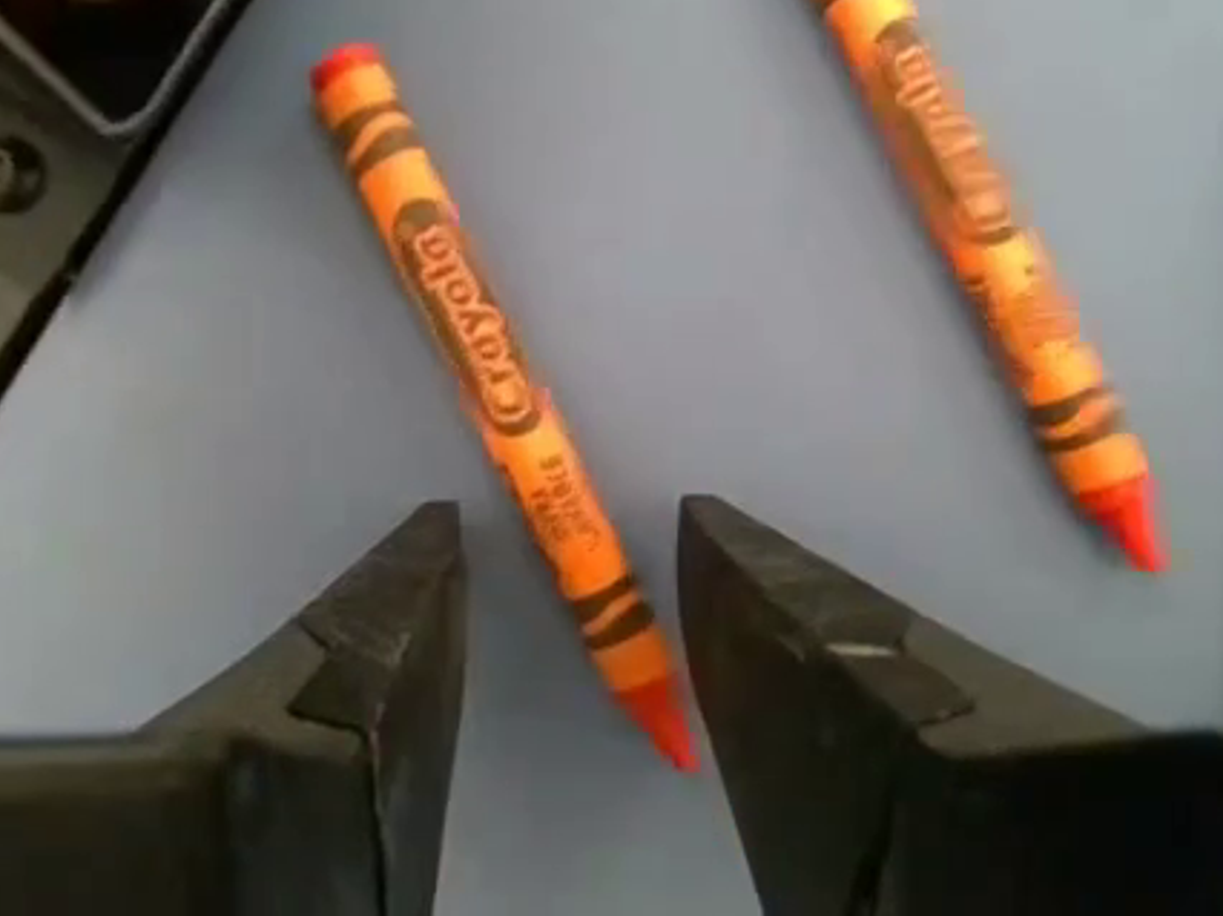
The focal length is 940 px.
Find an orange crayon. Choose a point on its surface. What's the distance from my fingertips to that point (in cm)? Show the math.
Where the fingertips would meet: at (575, 559), depth ≈ 10.9 cm
Orange crayon: at (512, 409), depth ≈ 10.7 cm
Forward = object depth − fingertip depth = 10.7 − 10.9 = -0.2 cm
Right of the fingertips ≈ -0.7 cm
Down from the fingertips ≈ -1.7 cm
Straight-line distance = √(forward² + right² + down²) = √((-0.2)² + (-0.7)² + (-1.7)²) = 1.8 cm
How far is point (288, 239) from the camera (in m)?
0.115
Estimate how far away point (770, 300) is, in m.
0.116
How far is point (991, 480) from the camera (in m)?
0.116
